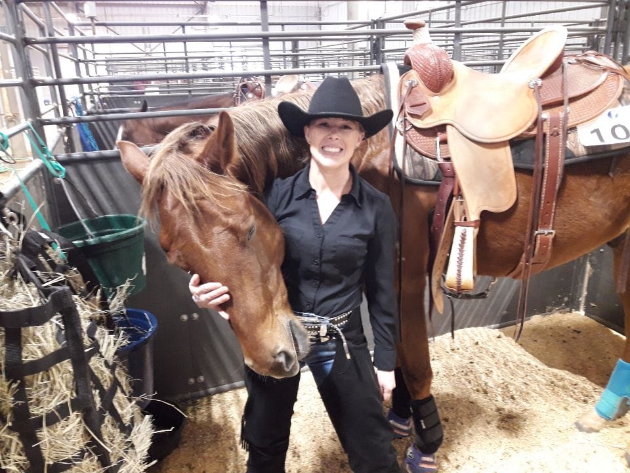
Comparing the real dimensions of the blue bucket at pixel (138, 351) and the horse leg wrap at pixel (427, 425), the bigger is the blue bucket.
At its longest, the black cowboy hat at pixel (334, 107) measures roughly 31 cm.
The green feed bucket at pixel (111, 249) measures 29 cm across.
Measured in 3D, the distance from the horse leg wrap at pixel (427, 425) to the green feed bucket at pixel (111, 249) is 124 cm.
